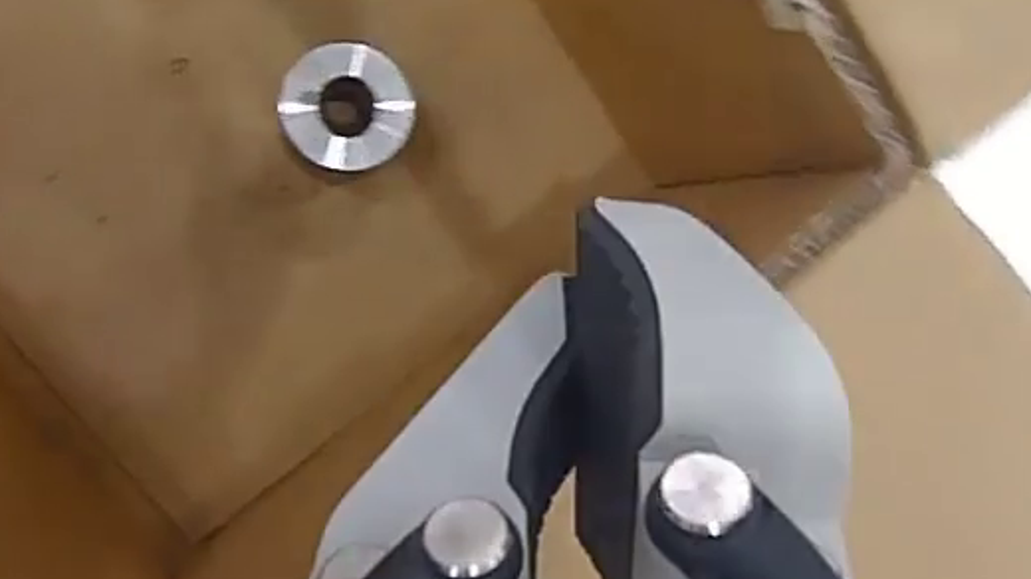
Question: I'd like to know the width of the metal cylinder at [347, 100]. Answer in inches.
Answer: 1.8 in

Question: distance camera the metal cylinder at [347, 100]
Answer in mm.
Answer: 332 mm

